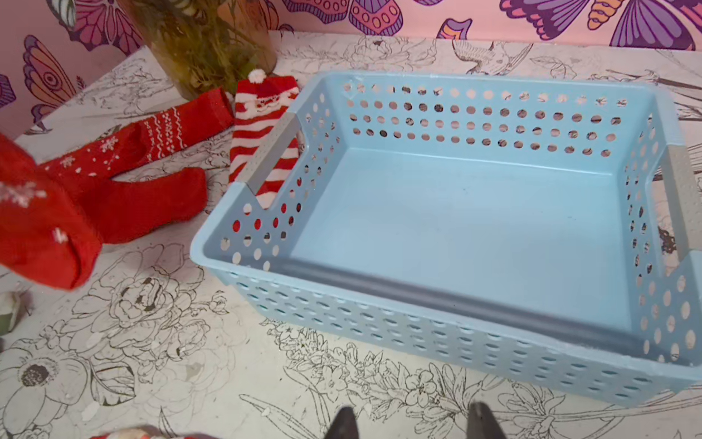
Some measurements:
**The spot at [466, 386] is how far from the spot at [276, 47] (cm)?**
54

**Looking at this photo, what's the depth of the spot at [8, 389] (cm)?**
33

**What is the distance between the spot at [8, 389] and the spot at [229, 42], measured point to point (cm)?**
39

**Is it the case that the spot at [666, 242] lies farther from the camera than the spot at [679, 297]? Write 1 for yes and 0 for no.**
1

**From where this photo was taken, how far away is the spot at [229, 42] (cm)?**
52

